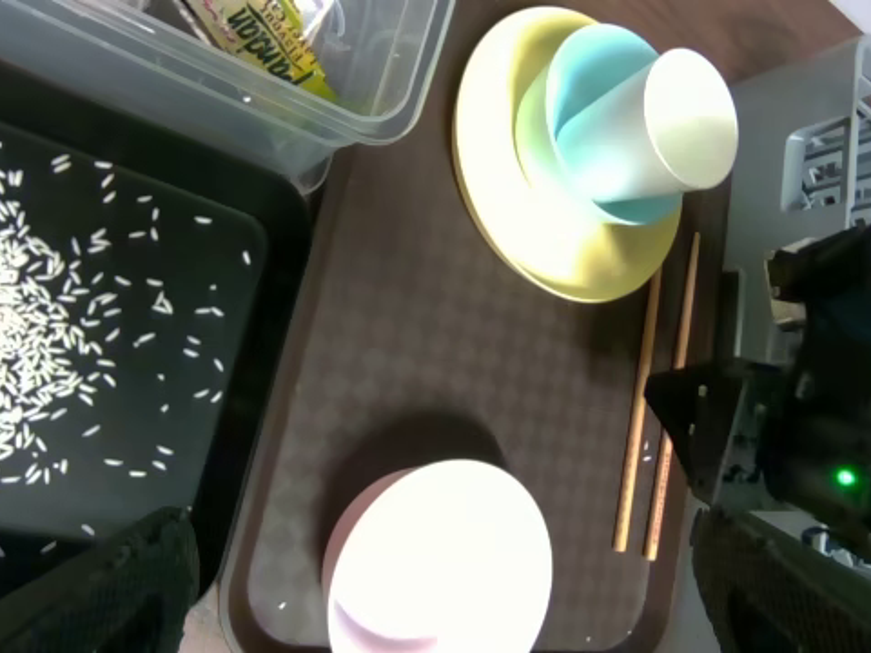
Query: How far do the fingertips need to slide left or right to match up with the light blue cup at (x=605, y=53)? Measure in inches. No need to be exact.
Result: right: 4 inches
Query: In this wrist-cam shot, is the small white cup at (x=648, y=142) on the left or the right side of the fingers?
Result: right
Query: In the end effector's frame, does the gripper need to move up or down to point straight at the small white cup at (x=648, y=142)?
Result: up
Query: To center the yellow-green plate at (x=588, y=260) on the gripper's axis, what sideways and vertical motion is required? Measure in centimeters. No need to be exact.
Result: right: 10 centimeters, down: 6 centimeters
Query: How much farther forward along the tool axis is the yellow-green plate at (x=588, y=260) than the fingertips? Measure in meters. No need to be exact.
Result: 0.29 meters
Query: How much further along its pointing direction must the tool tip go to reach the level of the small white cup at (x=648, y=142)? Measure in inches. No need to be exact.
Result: 9 inches
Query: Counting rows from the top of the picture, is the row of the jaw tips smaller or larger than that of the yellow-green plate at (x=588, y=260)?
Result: larger
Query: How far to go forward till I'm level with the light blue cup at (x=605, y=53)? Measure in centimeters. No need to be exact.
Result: 32 centimeters
